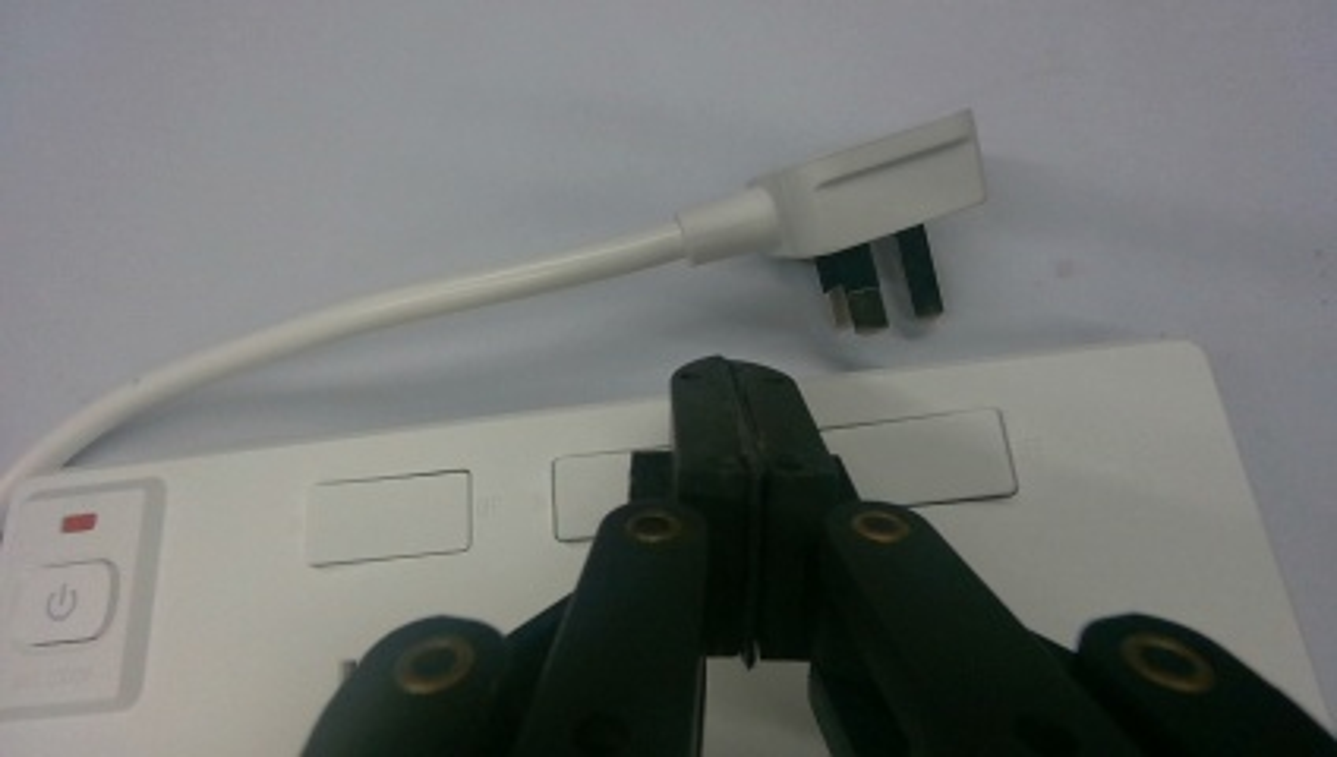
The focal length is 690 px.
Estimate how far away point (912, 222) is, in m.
0.114
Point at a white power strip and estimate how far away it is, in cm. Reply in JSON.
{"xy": [209, 575], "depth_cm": 11.9}
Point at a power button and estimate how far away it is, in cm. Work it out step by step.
Pixel: (67, 594)
Endpoints: (66, 566), (66, 641)
Size in the image = 641 - 566 = 75 px
Actual size: about 1.3 cm
Distance = focal length * actual size / size in the image = 690 * 1.3 / 75 = 12.0 cm
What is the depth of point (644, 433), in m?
0.116
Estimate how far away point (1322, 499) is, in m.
0.122
